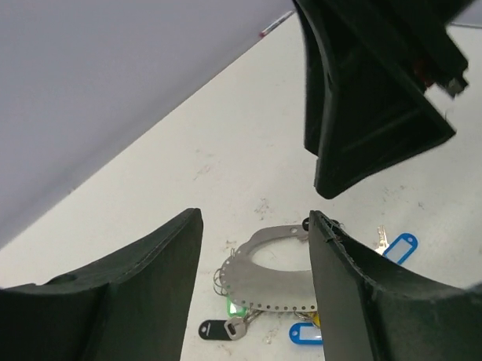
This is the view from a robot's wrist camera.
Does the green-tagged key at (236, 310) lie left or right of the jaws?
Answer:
Left.
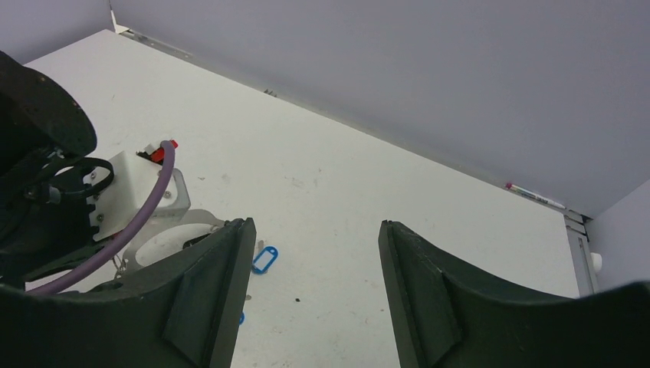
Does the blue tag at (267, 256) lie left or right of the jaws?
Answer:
Left.
